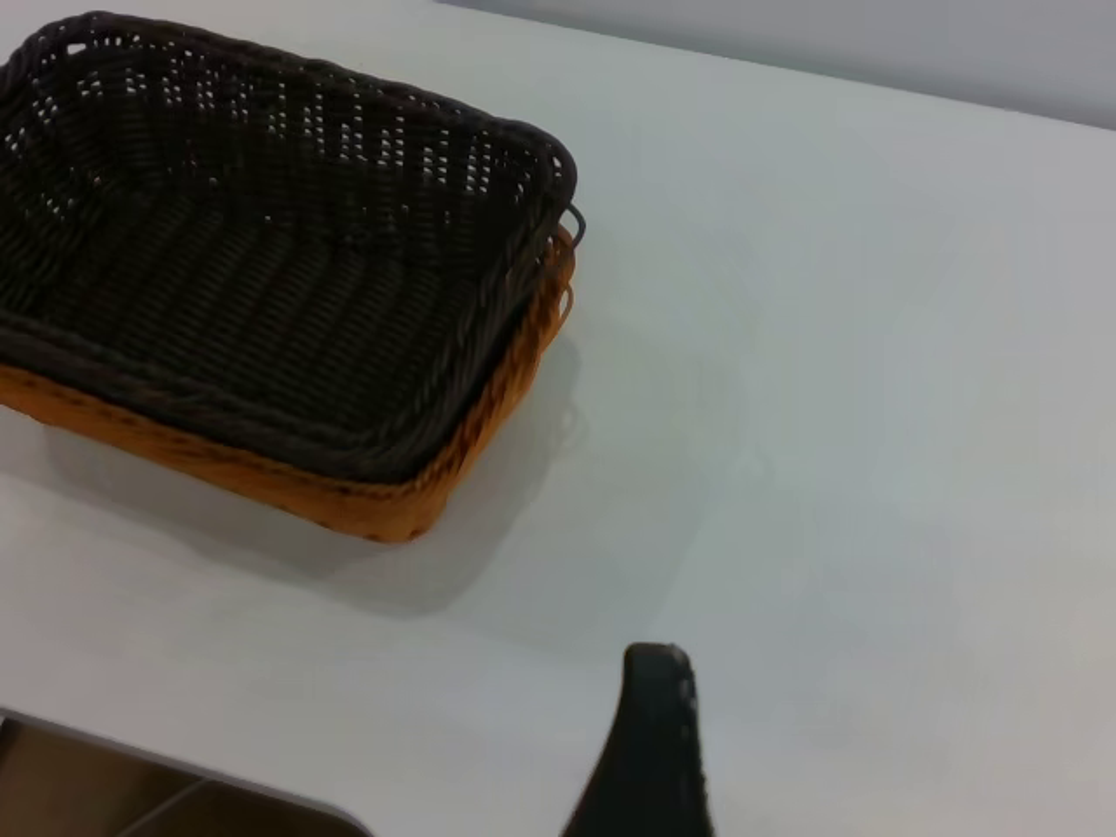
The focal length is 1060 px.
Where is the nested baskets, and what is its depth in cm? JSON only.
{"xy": [264, 264], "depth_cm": 63.0}
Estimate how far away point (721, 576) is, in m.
0.530
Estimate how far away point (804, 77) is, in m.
0.747
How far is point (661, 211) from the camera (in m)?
0.671
